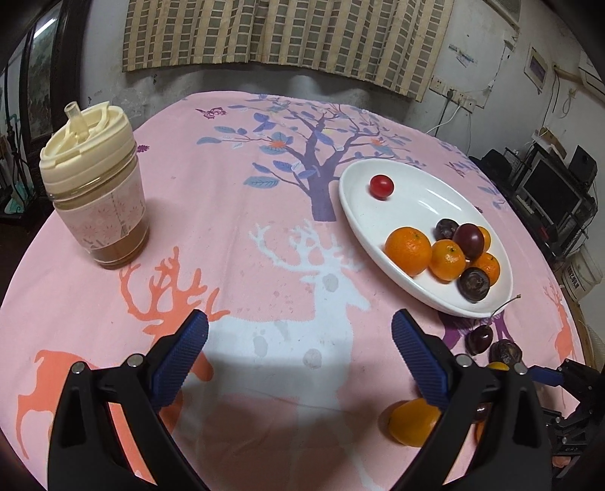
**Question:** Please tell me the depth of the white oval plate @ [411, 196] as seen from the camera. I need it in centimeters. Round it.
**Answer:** Approximately 31 centimeters

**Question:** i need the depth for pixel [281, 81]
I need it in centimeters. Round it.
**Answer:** Approximately 85 centimeters

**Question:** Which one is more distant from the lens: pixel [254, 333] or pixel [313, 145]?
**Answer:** Pixel [313, 145]

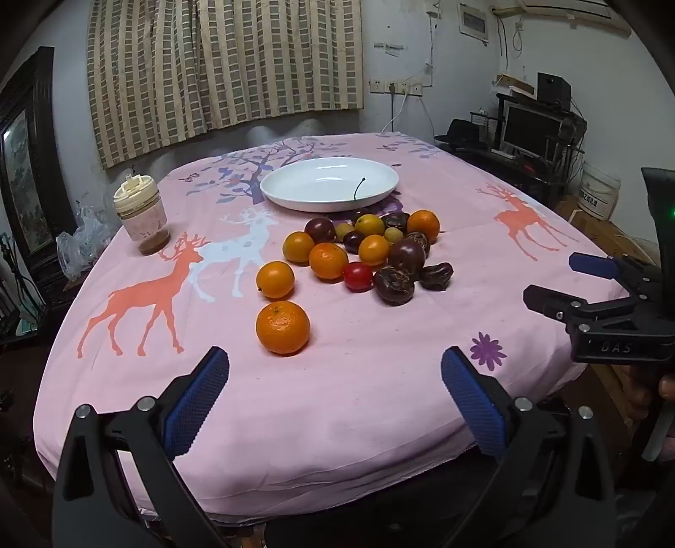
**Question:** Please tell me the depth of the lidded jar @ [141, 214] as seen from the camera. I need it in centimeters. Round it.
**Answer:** Approximately 31 centimeters

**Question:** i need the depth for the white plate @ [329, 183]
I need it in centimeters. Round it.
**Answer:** Approximately 50 centimeters

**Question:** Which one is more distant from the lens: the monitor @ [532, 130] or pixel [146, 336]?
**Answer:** The monitor @ [532, 130]

